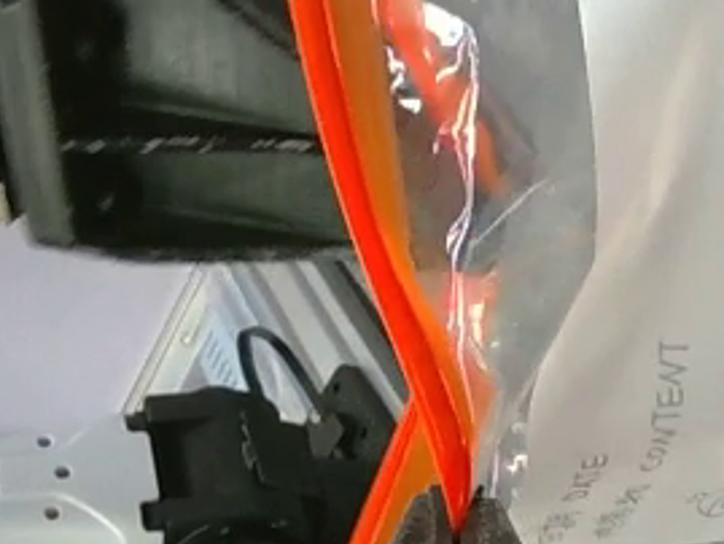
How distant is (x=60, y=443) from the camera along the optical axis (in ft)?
1.48

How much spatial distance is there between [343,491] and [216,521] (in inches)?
3.43

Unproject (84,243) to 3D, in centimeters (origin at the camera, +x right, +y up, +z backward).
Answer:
(-5.1, 0.5, -20.2)

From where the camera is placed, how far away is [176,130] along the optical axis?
19.8 cm

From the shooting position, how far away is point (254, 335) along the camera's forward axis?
0.70 meters

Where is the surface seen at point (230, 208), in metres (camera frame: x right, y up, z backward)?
(-0.025, 0.012, -0.206)

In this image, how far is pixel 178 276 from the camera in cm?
80.4

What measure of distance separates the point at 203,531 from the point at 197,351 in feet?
1.11

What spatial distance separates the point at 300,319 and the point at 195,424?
204 mm

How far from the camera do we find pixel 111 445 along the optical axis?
45.6cm

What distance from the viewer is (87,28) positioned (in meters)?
0.19

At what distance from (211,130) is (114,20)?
0.02m

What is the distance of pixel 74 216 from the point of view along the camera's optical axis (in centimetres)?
19.9

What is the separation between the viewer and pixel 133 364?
0.83 metres

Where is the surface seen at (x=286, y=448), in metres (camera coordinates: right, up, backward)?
(-0.034, -0.082, -0.491)

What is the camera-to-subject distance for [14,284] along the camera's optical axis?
2.470 feet
